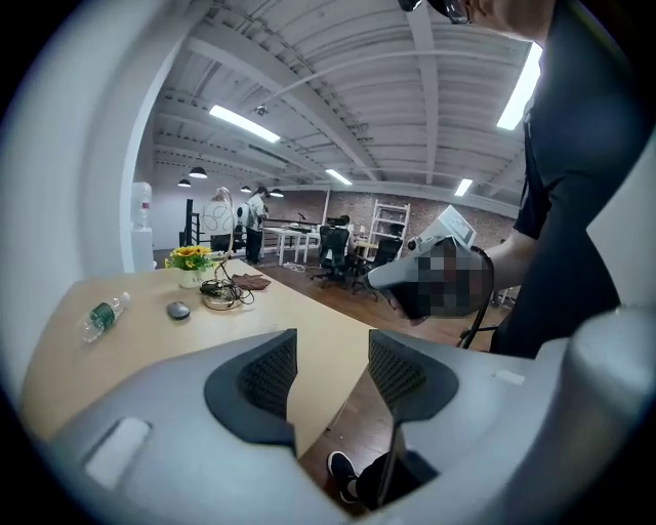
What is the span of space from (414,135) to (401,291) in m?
3.31

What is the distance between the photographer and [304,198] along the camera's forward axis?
4.81 meters

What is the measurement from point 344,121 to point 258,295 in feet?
10.31

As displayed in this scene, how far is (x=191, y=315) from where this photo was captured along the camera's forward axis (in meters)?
0.38

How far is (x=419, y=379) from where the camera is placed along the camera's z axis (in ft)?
0.16

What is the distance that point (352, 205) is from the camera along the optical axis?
4.77m

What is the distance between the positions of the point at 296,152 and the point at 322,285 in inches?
141.37

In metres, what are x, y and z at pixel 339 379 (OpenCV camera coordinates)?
(0.023, 0.279, 0.303)

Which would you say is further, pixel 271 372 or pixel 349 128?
pixel 349 128

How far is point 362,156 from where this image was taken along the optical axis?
3.10 metres

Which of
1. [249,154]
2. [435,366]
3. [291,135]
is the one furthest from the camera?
[249,154]

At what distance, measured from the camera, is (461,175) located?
2759mm

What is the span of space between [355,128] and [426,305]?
3389mm

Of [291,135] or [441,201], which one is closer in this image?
[291,135]

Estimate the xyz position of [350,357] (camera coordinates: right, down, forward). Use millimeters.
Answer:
(55, 266, 376)

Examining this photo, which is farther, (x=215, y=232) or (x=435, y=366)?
(x=215, y=232)

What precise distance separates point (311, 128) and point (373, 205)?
9.358 feet

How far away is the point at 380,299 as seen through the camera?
2.52m

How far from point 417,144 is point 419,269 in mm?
3506

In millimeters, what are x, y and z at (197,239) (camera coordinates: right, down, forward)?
(-2808, -423, 2681)

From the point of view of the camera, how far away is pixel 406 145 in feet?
8.26

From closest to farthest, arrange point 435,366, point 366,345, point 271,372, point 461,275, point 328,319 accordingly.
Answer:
point 435,366
point 271,372
point 461,275
point 366,345
point 328,319

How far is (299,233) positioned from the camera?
356.2 cm
